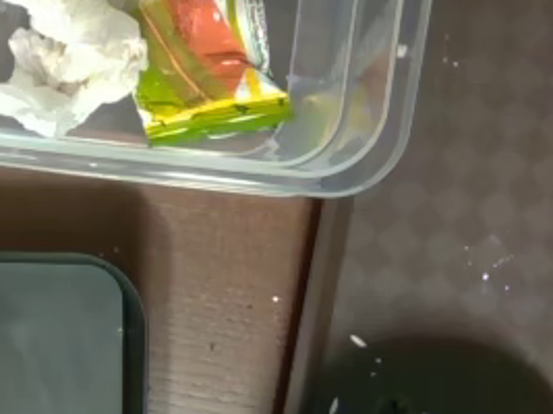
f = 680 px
The green-yellow-orange snack wrapper seen at column 183, row 3 sits 24.3 cm from the camera.
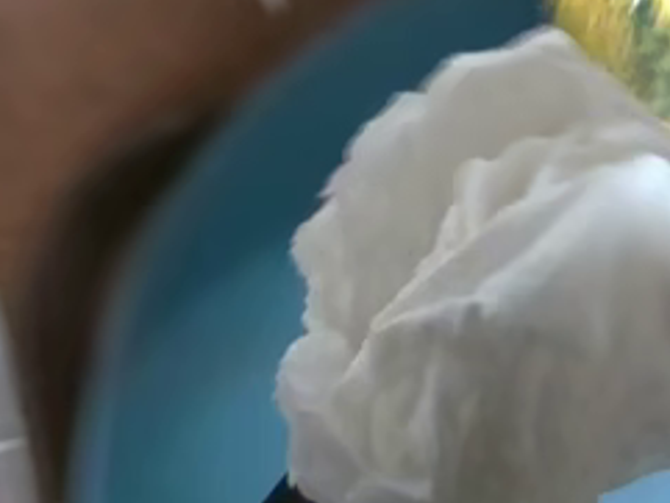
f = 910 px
Point column 259, row 318 sits 18.2 cm from the camera.
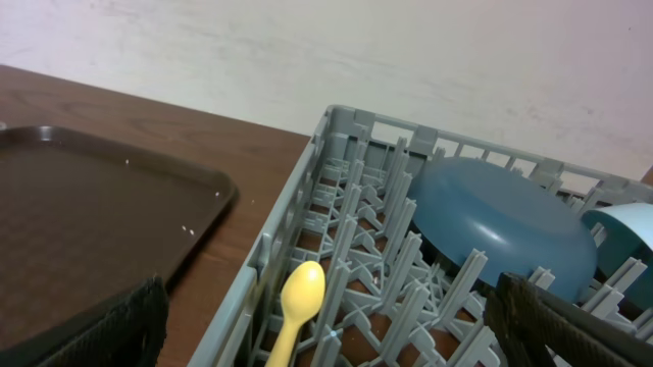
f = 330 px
Point column 617, row 109 sits 55.1 cm from the camera.
